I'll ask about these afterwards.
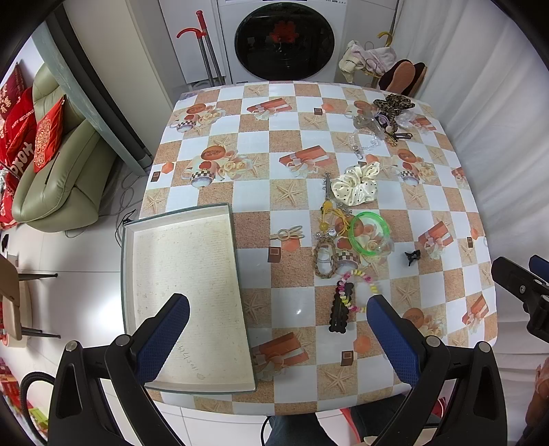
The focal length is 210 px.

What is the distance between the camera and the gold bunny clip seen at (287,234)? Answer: 13.5 inches.
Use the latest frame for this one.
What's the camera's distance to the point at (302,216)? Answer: 13.9 inches.
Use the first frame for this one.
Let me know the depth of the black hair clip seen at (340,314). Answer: 11.5 inches.
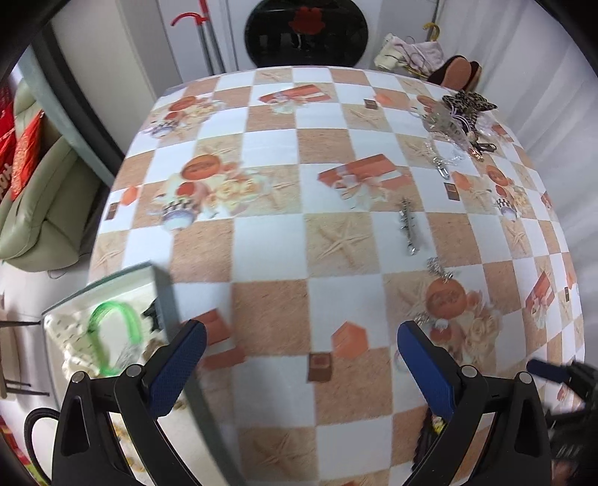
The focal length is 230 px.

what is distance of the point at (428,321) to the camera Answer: 7.1 inches.
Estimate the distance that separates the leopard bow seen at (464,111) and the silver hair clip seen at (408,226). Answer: 11.6 inches.
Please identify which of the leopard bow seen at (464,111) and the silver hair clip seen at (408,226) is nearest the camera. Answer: The silver hair clip.
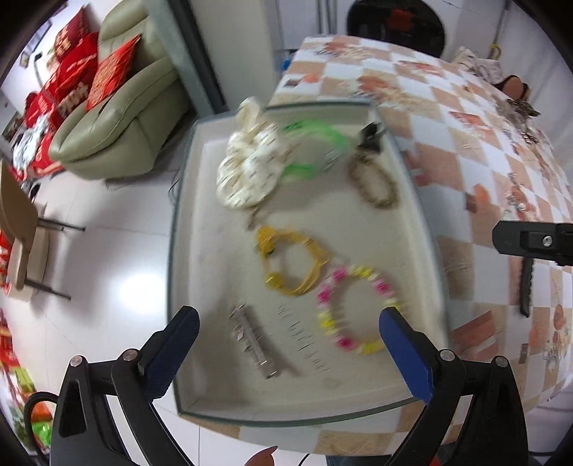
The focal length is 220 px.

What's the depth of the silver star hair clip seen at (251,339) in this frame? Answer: 6.4 inches.
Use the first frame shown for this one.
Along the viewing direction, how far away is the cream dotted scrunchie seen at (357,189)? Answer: 12.8 inches.
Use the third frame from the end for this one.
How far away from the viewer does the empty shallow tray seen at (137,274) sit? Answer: 12.5 inches.
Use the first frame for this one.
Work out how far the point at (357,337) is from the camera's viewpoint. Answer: 11.4 inches.
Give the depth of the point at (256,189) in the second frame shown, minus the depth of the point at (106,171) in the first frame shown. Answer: -24.6 inches.
